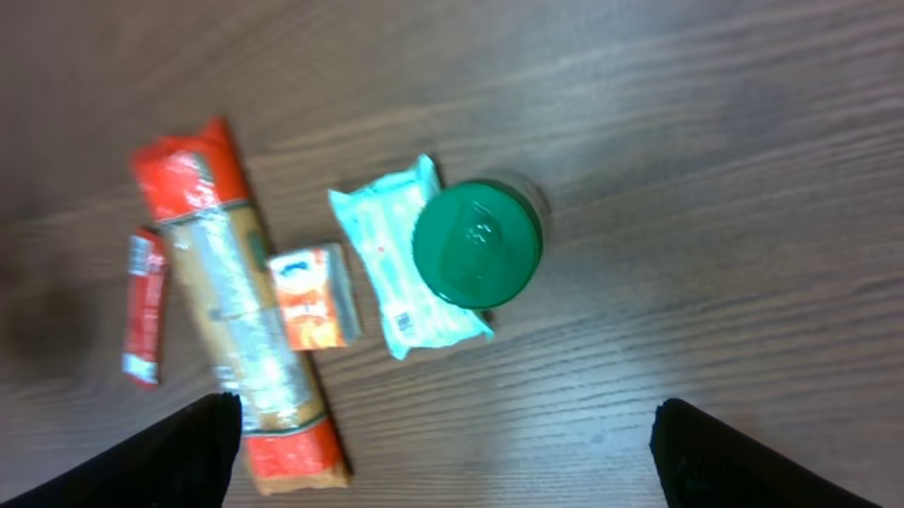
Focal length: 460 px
How far into the scene is the pale blue packet, counting from the camera?
Options: 24 inches | 13 inches
13 inches
How far does the round green-lidded container lie from the point of view of this shot?
Options: 9 inches | 6 inches
9 inches
Does the round green-lidded container measure less than 5 inches from side to side?
Options: Yes | No
Yes
